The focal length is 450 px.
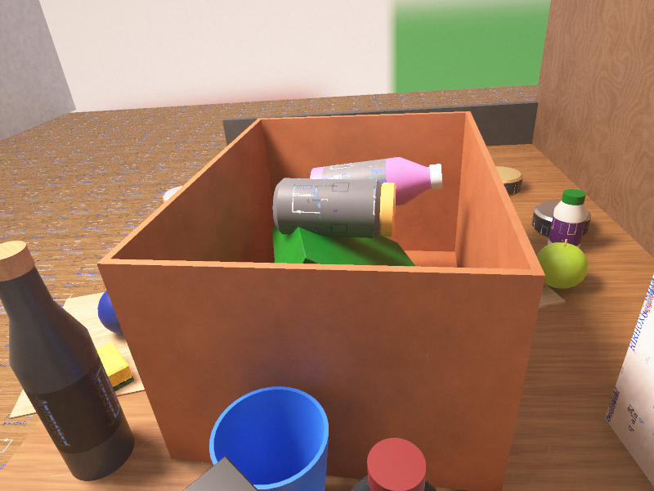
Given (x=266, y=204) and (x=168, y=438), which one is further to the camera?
(x=266, y=204)

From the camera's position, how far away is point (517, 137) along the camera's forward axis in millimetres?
1143

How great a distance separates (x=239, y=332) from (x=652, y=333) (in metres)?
0.328

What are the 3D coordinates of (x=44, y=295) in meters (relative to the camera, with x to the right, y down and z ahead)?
(-0.220, 0.039, 0.351)

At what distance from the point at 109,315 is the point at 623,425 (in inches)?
22.22

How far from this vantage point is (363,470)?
393mm

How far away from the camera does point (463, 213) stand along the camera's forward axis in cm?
61.6

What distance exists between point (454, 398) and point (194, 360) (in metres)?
0.202

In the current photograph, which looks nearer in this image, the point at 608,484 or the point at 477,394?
the point at 477,394

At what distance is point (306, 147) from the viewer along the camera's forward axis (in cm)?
66.7

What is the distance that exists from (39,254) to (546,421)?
239.8 cm

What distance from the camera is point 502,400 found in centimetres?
32.6

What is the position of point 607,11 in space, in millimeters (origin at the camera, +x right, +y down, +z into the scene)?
(482, -402, 774)

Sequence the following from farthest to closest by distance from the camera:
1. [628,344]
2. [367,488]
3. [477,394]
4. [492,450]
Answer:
[628,344], [492,450], [477,394], [367,488]

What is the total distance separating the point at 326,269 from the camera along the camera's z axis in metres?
0.293

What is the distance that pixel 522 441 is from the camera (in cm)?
42.3

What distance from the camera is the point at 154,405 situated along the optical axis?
0.394m
